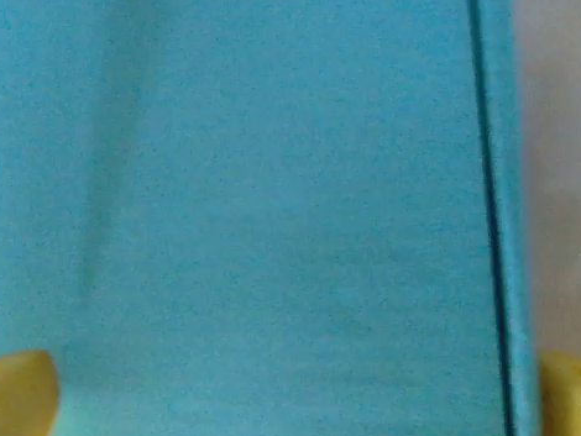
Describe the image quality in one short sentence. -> The image is grainy and somewhat blurry.
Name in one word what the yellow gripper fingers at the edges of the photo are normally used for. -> Gripping
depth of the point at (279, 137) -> Approximately 4.2 inches.
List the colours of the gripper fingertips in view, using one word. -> Yellow
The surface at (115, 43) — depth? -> Approximately 4.5 inches.
